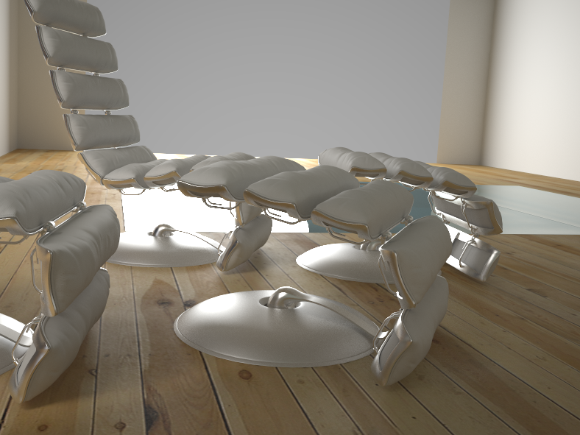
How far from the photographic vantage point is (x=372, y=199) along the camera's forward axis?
1433 millimetres

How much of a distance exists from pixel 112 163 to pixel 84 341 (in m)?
0.94

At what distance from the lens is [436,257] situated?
4.82ft

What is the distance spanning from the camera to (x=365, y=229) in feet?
4.36

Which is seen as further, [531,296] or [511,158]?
[511,158]

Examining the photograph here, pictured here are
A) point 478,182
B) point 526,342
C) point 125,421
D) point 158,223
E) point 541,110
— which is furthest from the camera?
point 541,110

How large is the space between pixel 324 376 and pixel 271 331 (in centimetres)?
18

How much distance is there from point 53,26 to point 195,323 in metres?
1.40

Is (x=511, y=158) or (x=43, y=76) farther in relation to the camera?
(x=511, y=158)

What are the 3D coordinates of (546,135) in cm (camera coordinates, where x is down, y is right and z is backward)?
(-96, 298, -763)

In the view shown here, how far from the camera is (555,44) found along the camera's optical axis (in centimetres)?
748

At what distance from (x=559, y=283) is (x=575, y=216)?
79.6 inches

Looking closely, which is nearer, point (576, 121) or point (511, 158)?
point (576, 121)

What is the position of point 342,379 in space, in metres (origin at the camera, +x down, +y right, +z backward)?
(0.35, 0.11, -1.42)

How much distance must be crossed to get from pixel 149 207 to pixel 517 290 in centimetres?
207

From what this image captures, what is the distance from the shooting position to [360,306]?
77.3 inches

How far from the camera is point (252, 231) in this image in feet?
7.89

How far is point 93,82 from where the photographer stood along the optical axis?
241 centimetres

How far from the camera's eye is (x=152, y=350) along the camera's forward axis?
4.96ft

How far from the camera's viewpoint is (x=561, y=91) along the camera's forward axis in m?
7.39

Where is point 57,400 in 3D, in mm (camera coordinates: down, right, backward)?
(345, -439, -1232)

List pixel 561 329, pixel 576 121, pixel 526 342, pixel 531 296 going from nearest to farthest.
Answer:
pixel 526 342 → pixel 561 329 → pixel 531 296 → pixel 576 121

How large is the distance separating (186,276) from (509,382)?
1.12m
